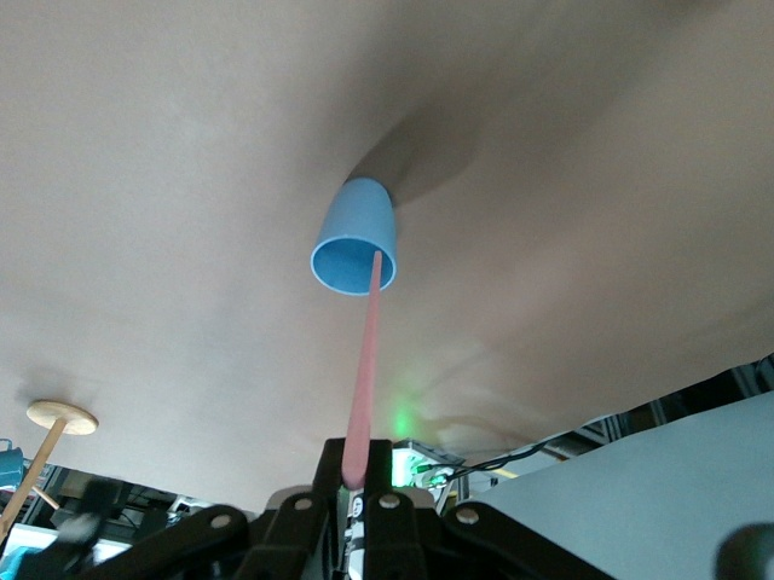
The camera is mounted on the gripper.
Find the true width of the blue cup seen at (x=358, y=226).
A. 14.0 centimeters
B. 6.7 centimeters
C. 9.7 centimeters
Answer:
B
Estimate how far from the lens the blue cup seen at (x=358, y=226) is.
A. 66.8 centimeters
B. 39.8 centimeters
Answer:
B
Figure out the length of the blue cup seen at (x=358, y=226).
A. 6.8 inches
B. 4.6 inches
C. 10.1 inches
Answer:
B
